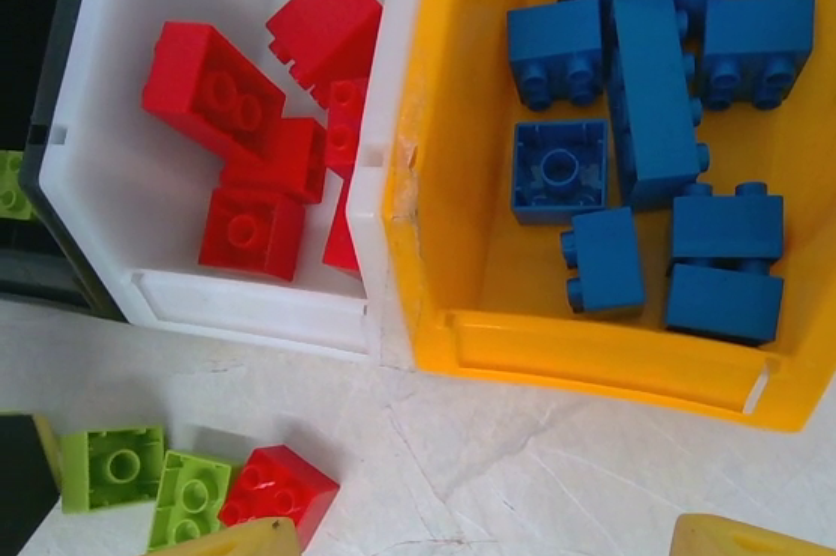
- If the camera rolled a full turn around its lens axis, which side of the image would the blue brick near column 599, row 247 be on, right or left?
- Right
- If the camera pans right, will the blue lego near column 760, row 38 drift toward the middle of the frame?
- Yes
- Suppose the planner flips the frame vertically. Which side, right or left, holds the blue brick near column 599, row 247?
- Right
